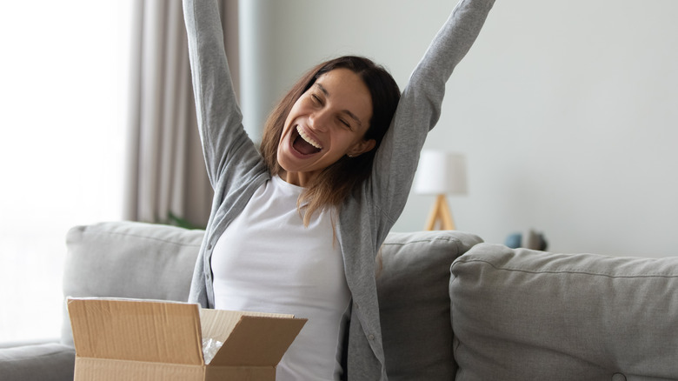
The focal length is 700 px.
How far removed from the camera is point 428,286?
1.35m

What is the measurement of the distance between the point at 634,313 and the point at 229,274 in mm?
714

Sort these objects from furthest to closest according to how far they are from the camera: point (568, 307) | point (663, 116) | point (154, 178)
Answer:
point (154, 178) > point (663, 116) > point (568, 307)

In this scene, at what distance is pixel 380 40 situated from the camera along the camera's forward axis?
410cm

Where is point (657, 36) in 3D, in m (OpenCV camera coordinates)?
(1.46, -0.71, 3.21)

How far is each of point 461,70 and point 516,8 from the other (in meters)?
0.42

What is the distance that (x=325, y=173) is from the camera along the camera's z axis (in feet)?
4.61

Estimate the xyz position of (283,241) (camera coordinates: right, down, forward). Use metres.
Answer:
(-0.10, 0.10, 1.31)

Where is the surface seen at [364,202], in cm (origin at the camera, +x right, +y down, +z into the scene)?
(5, 2, 133)

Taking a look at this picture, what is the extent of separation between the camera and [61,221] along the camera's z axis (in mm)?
3512

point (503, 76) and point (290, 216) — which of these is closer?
point (290, 216)

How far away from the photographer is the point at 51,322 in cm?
341

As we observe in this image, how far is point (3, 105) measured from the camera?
3.28 m

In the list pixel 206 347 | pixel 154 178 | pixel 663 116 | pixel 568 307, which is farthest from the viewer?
pixel 154 178

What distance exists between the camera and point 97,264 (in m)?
1.80

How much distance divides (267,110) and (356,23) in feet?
2.69

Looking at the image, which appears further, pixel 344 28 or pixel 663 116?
pixel 344 28

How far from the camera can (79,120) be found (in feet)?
11.8

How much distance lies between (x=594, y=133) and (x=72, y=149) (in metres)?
2.60

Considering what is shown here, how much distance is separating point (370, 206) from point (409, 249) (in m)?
0.14

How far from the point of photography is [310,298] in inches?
50.4

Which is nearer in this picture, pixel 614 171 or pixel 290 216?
pixel 290 216

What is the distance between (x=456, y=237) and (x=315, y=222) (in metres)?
0.30
